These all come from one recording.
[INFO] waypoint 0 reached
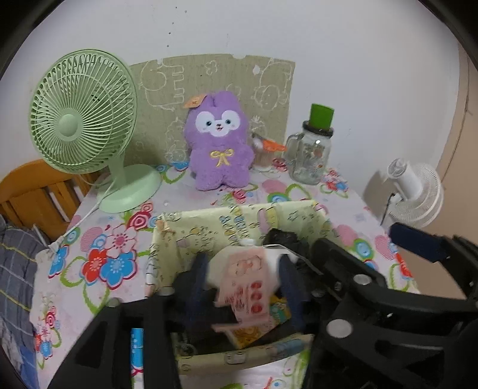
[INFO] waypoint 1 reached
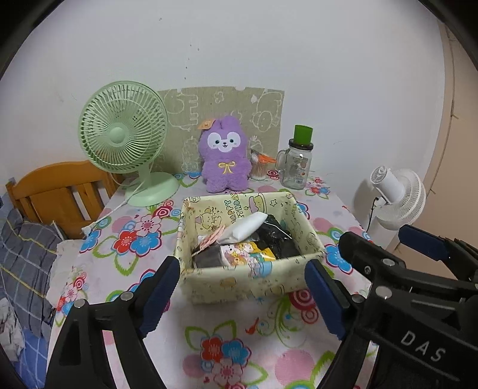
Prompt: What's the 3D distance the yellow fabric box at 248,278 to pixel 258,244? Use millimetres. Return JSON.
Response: {"estimate_mm": 84}

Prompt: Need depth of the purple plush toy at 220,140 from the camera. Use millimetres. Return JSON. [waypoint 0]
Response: {"estimate_mm": 343}

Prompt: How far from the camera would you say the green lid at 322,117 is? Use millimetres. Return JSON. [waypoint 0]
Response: {"estimate_mm": 322}

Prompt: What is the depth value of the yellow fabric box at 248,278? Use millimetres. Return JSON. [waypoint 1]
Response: {"estimate_mm": 209}

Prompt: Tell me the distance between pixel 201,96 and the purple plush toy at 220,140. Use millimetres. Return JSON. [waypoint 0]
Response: {"estimate_mm": 126}

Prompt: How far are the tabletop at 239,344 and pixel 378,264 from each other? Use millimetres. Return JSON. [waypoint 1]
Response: {"estimate_mm": 226}

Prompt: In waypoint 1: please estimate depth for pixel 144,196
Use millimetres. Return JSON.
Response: {"estimate_mm": 453}

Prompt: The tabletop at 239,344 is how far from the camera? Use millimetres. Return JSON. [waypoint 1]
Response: {"estimate_mm": 208}

